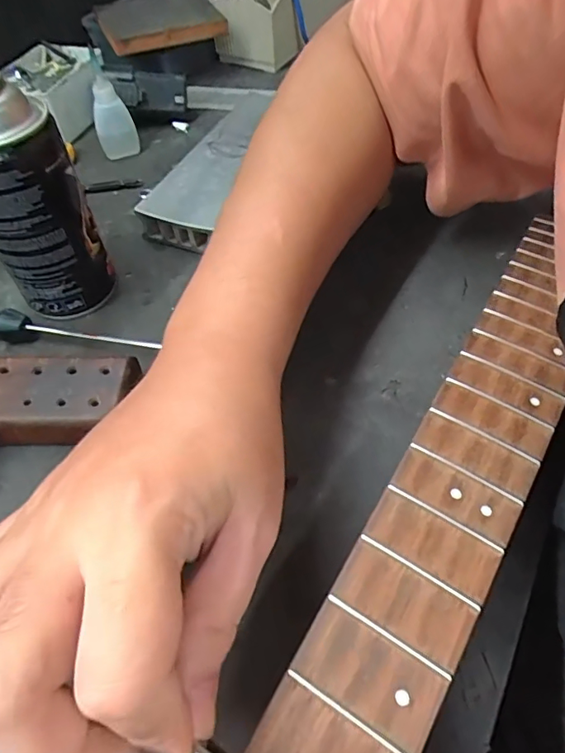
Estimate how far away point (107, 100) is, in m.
0.441
